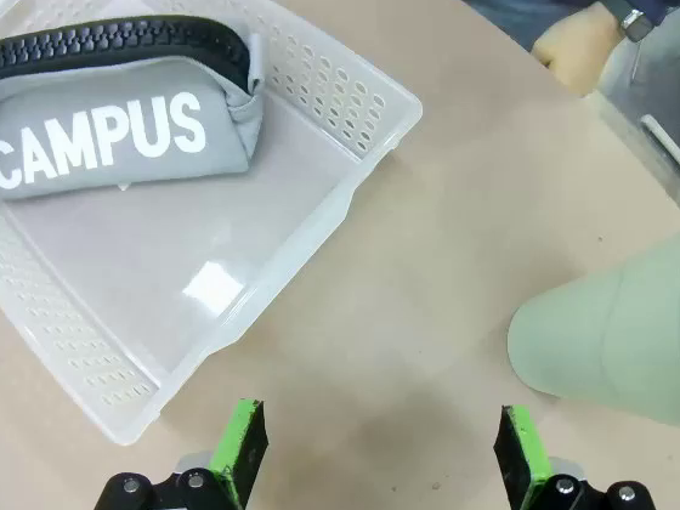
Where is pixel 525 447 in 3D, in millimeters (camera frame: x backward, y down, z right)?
(-101, 50, 49)

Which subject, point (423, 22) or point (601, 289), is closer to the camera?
point (601, 289)

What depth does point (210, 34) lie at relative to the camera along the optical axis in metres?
0.172

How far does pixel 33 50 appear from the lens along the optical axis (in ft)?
0.496

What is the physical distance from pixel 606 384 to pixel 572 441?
0.094 metres

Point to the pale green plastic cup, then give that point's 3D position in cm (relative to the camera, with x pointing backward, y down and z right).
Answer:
(622,343), at (-13.5, 3.0, 10.1)

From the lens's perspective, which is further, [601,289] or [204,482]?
[601,289]

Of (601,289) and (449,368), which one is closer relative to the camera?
(601,289)

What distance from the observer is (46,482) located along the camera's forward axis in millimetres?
231

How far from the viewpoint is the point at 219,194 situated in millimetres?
263

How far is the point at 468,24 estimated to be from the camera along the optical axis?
0.285 meters

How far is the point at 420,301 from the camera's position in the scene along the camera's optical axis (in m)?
0.238

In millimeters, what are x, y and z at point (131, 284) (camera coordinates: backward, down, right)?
(-255, 17, -129)

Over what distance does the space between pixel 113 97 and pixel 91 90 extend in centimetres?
1.4

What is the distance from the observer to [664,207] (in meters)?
0.248

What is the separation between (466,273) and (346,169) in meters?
0.094

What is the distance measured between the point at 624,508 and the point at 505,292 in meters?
0.175

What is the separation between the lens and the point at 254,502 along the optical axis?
0.735ft
